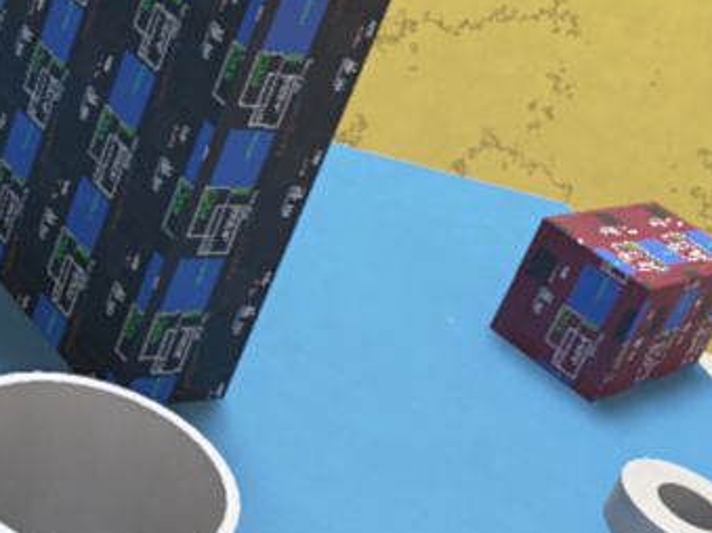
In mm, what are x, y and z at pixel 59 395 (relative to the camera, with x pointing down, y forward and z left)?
(34, 367, 77)

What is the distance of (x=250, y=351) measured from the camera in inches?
24.08

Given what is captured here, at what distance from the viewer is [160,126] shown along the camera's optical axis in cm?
50.1

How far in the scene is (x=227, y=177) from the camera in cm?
49.7

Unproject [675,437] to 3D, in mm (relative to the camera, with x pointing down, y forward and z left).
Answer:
(86, 702, -160)

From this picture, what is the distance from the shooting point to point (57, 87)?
54.7 cm

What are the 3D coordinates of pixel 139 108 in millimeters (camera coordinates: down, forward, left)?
(-58, 509, 79)

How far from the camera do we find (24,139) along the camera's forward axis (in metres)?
0.564

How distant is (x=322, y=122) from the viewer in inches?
20.15

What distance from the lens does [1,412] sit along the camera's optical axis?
359mm

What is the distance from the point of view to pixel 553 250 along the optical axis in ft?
2.299

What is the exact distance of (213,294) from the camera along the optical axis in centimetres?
52.8
